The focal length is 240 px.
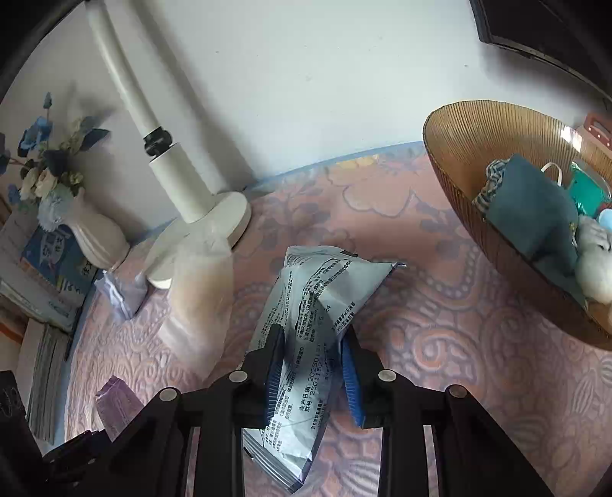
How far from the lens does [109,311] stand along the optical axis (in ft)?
0.83

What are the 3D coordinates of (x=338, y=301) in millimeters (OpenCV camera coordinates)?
(14, 15, 113)

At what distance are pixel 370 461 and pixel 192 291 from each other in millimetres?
169

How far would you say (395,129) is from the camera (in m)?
0.26

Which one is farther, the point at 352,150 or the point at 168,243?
the point at 352,150

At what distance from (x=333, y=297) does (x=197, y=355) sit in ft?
0.43

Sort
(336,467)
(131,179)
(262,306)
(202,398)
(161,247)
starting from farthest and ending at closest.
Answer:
(131,179) → (161,247) → (262,306) → (336,467) → (202,398)

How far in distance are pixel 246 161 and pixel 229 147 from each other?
0.03 metres

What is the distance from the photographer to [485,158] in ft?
0.56

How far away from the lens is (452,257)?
150 millimetres

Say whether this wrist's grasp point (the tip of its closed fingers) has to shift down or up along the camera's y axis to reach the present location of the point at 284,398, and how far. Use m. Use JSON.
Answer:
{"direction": "down", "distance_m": 0.023}

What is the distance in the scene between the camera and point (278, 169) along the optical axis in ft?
1.03

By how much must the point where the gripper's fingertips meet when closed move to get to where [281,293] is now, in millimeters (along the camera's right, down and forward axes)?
(-17, -23, 11)

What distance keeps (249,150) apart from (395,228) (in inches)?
8.93

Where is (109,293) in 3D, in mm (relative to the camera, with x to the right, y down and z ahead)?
(-231, 26, 202)

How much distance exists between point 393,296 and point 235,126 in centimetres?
27.7

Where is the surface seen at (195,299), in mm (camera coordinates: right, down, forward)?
(-88, 22, 168)

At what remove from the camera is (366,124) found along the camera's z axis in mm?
259

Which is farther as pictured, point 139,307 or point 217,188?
point 217,188

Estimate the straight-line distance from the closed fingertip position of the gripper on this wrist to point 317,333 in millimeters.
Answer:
18

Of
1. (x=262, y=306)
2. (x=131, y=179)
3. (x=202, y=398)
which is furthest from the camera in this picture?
(x=131, y=179)

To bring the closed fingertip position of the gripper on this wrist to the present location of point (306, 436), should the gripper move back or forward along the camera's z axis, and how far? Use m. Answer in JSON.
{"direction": "back", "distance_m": 0.039}

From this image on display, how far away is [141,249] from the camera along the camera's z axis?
33.2cm

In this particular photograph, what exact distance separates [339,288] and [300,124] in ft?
0.81

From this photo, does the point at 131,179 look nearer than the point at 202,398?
No

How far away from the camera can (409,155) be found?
9.68 inches

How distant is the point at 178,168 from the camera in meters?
0.23
